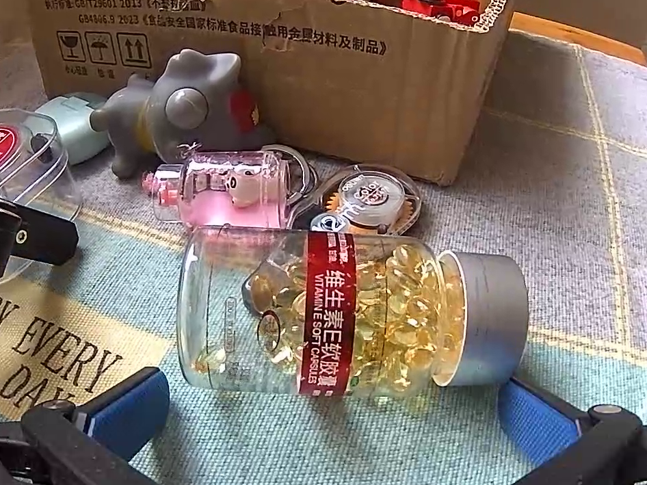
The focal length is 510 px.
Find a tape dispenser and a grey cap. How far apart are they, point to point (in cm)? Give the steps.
Tape dispenser: pixel (373, 199), depth ≈ 20.1 cm
Grey cap: pixel (492, 319), depth ≈ 12.8 cm
Difference in the image plane ≈ 4.7 cm
Depth difference = 20.1 − 12.8 = 7.3 cm
Total distance = √(difference in the image plane² + depth difference²) = √(4.7² + 7.3²) = 8.7 cm
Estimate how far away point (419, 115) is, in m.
0.20
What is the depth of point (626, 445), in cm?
7.6
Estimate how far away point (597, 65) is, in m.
0.35
